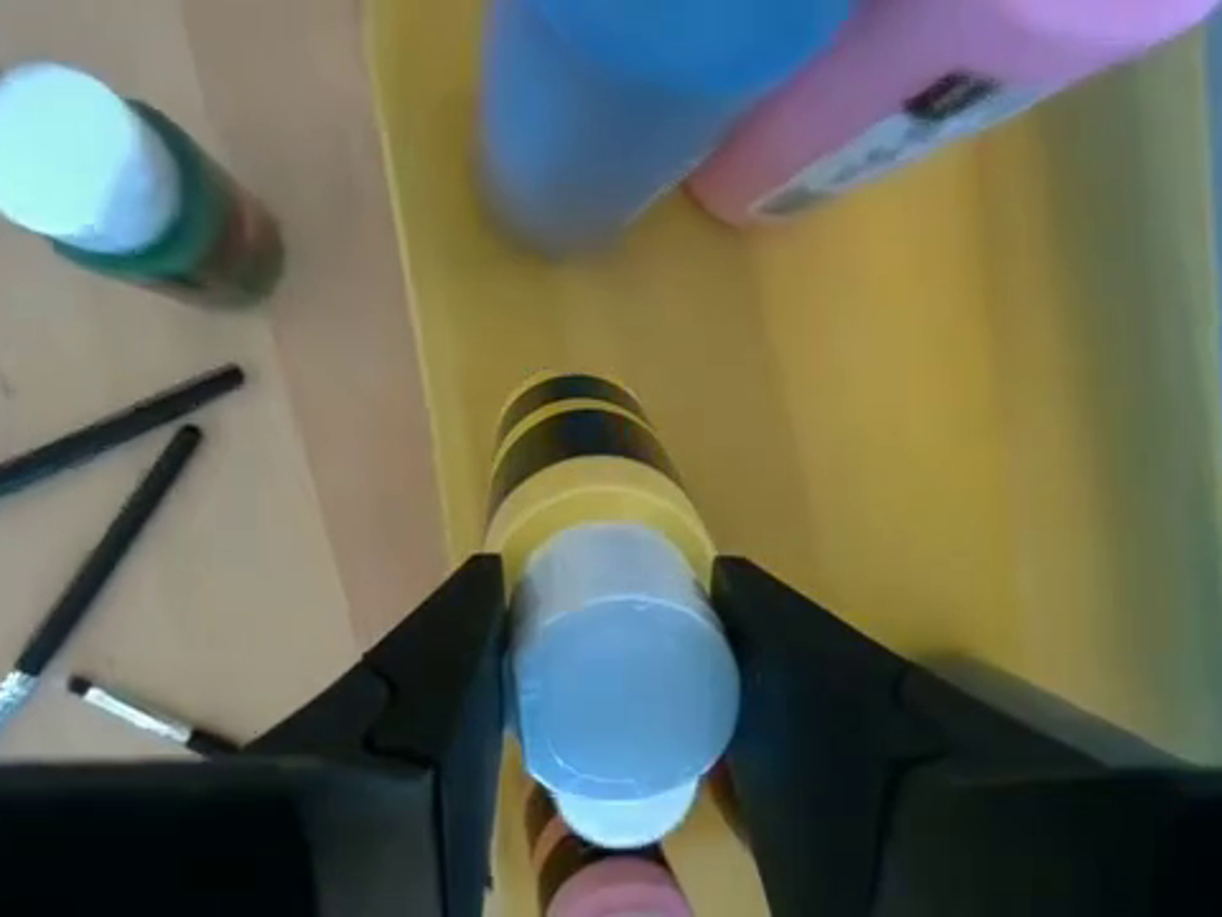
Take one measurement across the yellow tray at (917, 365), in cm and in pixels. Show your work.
True size: about 20.8 cm
Opposite edges: (420, 359), (1218, 402)
Size in pixels = sqrt((1218 - 420)^2 + (402 - 359)^2) = 799 px
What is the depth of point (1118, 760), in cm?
17.6
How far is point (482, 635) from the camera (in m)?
0.081
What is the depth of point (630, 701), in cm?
9.0
